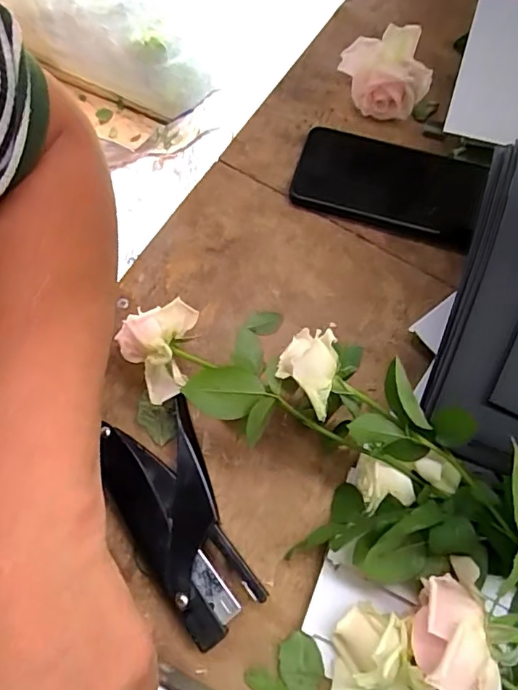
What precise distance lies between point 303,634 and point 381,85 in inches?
15.64

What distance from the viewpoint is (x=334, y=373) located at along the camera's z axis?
302mm

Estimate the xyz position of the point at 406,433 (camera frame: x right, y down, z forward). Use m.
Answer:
(0.081, 0.049, 0.293)

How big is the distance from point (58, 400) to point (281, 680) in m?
0.21

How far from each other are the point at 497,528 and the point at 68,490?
229mm

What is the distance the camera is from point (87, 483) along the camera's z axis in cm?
22.6

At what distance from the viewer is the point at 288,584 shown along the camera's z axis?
331 mm

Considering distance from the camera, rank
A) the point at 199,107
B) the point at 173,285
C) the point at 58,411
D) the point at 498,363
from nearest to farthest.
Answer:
1. the point at 58,411
2. the point at 498,363
3. the point at 173,285
4. the point at 199,107

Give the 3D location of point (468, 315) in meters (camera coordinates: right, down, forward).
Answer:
(0.118, -0.017, 0.302)

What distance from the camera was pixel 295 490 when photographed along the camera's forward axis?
1.146ft

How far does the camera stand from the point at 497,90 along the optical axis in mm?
491

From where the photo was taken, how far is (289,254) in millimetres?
410

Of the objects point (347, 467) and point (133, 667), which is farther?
point (347, 467)

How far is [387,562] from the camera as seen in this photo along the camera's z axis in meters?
0.31

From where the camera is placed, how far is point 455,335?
303 millimetres

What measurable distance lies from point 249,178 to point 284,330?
0.442 ft

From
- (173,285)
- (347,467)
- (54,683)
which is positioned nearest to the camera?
(54,683)

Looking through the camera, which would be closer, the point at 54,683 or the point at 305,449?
the point at 54,683

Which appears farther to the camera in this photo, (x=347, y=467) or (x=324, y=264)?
(x=324, y=264)

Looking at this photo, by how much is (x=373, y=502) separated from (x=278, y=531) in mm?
66

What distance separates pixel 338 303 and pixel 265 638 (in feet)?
0.74

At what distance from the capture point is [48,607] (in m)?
0.20

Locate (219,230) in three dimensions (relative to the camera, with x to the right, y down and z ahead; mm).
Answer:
(-31, -88, 414)
